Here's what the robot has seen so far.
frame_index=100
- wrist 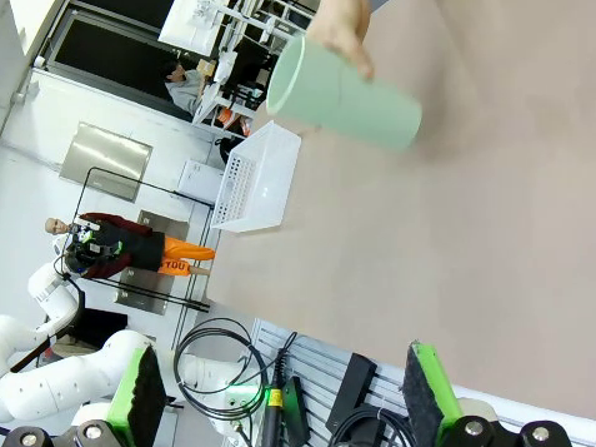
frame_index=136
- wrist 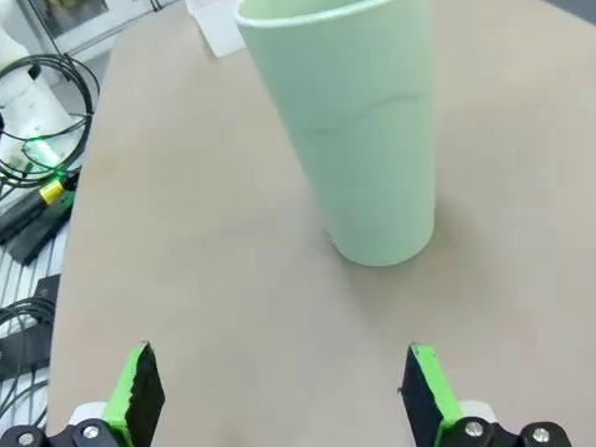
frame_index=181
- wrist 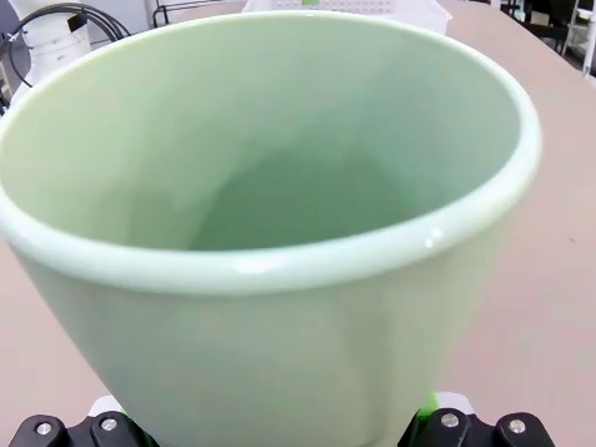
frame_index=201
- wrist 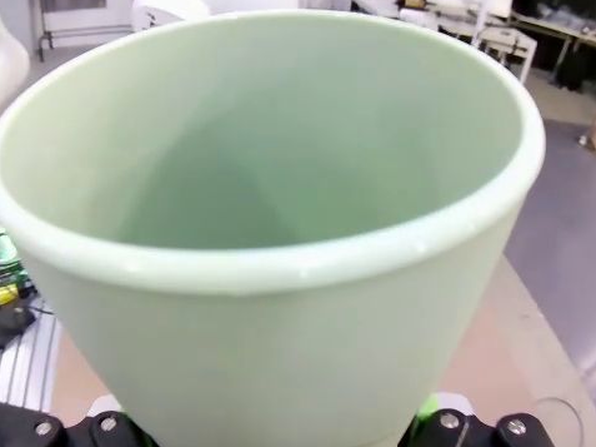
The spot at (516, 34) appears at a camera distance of 2863 mm.
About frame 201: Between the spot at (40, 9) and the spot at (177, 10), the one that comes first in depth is the spot at (177, 10).
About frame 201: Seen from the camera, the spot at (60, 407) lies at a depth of 436 mm.
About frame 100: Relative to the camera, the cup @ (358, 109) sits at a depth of 498 mm.
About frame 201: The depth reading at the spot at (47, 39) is 3425 mm.
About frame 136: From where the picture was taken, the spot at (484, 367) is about 203 mm away.
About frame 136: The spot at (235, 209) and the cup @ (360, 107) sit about 179 mm from each other.
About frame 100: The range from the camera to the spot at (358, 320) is 562 mm.
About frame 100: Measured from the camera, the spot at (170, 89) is 3966 mm away.
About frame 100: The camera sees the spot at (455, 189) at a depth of 471 mm.
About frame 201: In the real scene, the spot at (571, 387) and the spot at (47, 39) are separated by 4499 mm, point to point.
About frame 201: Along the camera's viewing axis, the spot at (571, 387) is 1490 mm out.
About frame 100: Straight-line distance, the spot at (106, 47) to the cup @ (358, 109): 4496 mm.
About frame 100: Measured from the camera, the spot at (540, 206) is 361 mm away.
